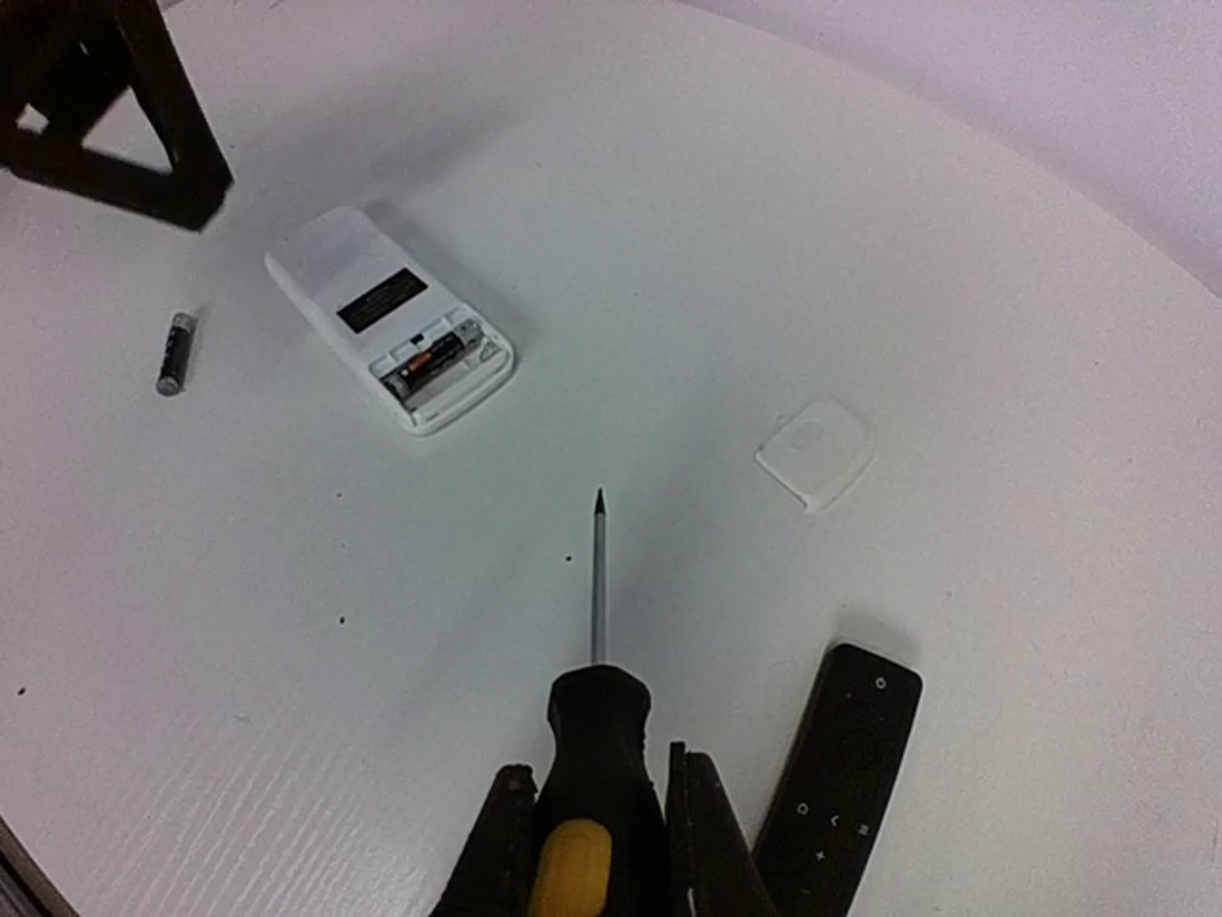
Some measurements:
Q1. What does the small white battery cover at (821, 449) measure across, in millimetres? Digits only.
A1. 36

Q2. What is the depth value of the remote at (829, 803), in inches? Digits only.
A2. 7.3

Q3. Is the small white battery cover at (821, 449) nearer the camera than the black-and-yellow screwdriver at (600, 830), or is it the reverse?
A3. black-and-yellow screwdriver

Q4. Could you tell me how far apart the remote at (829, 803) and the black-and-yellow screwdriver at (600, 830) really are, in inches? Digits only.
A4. 5.9

